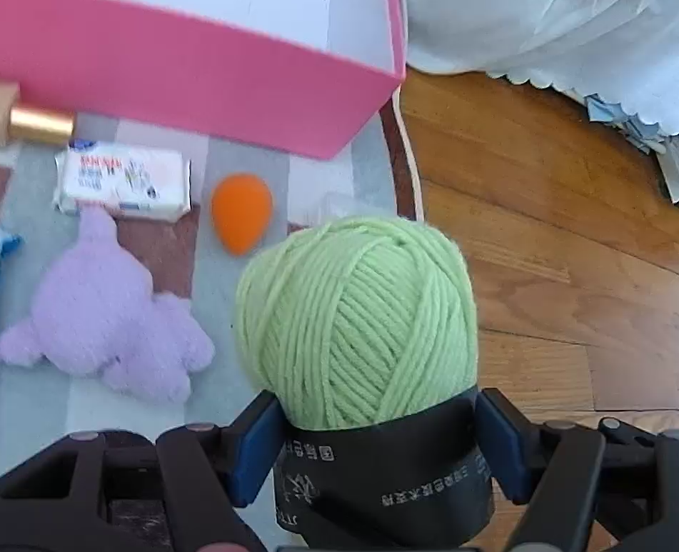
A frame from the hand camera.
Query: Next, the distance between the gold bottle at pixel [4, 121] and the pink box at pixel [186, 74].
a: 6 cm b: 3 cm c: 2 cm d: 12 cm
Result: d
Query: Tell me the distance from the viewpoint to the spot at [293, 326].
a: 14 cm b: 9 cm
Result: a
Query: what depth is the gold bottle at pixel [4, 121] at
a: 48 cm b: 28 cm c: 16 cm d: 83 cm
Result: b
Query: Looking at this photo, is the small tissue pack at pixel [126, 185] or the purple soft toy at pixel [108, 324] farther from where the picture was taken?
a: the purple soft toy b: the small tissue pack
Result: b
